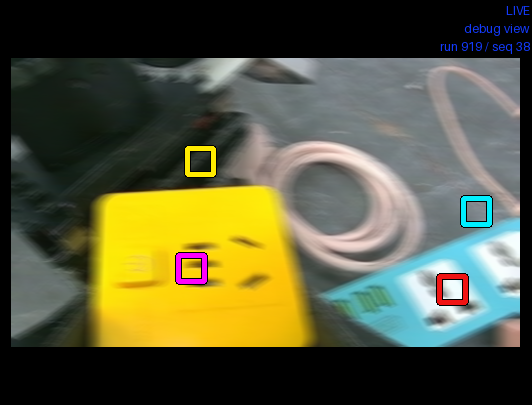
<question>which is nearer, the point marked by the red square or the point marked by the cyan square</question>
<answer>the point marked by the red square</answer>
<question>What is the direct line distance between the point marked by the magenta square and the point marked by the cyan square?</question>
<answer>25.9cm</answer>
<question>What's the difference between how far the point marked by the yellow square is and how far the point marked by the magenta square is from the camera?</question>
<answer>5.9cm</answer>
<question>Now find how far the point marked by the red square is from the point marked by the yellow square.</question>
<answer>16.0cm</answer>
